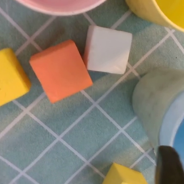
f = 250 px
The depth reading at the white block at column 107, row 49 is 20.0 centimeters.
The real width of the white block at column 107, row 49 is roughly 3.5 centimeters.
